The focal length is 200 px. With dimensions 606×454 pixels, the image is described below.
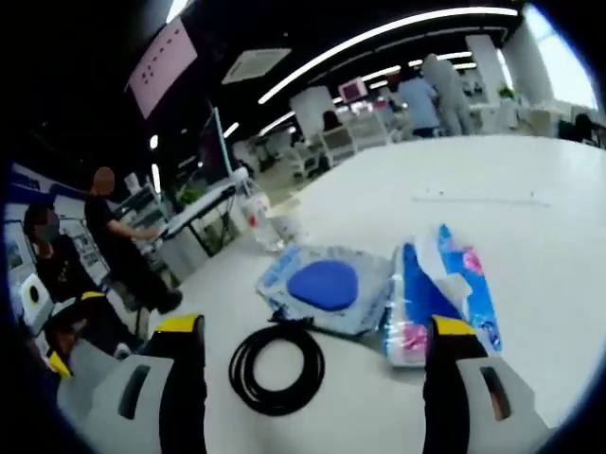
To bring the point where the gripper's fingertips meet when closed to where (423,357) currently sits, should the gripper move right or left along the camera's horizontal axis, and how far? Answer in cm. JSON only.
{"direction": "right", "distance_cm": 7.0}

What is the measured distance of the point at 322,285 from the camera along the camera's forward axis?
25.2 centimetres

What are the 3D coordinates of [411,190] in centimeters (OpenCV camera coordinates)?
(21.6, -8.9, 39.8)

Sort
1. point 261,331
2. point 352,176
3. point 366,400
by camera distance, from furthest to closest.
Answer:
point 352,176
point 261,331
point 366,400

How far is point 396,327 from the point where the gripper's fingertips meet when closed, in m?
0.063

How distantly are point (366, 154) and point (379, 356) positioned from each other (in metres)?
0.887

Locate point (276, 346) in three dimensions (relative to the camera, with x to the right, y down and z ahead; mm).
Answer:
(-42, 134, 204)

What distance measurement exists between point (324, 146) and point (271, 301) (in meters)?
2.776

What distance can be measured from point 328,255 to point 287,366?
0.174 meters

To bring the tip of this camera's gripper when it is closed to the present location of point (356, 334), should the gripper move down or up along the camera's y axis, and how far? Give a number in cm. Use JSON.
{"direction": "down", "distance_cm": 4.2}

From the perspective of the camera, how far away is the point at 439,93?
5.074ft

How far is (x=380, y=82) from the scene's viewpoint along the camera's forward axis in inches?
165.04

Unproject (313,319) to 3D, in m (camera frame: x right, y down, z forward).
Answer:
(0.001, 0.096, 0.204)

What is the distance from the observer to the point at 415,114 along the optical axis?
6.232ft

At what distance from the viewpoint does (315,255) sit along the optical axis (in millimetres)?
317

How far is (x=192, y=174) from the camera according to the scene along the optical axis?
4196 mm

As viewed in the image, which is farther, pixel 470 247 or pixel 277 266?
pixel 277 266

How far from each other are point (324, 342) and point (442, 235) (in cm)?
16.9

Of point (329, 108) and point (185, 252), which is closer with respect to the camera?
point (185, 252)

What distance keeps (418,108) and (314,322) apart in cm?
255.1

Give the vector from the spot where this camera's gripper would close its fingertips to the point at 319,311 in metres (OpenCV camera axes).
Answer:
(-0.003, 0.040, 0.097)

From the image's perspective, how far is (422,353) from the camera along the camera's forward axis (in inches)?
4.34

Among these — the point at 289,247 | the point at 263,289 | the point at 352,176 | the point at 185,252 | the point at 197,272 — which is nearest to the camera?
the point at 263,289

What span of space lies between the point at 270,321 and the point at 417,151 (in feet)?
2.368

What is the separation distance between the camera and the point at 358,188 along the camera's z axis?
0.534m

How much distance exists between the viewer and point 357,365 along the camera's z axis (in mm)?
152
